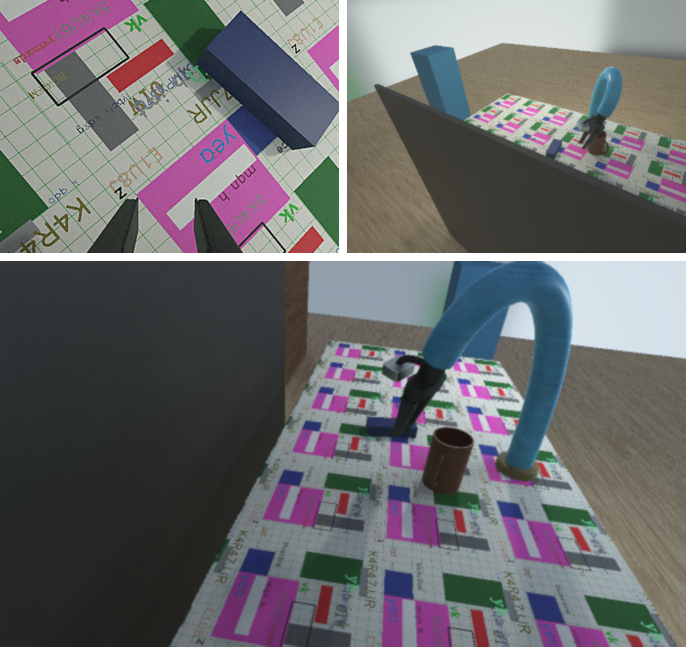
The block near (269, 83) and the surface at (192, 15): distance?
Straight-line distance, the block near (269, 83) to the surface at (192, 15): 3.7 inches.
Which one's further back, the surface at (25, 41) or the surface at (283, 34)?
Depth comparison of the surface at (25, 41) and the surface at (283, 34): the farther is the surface at (283, 34).
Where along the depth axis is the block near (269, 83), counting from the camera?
Seen from the camera, the block near (269, 83) lies at a depth of 8.1 inches.
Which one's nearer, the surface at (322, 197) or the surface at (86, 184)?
Between the surface at (322, 197) and the surface at (86, 184), the lens is nearest to the surface at (86, 184).
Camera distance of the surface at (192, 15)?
The depth at the surface at (192, 15) is 9.3 inches.
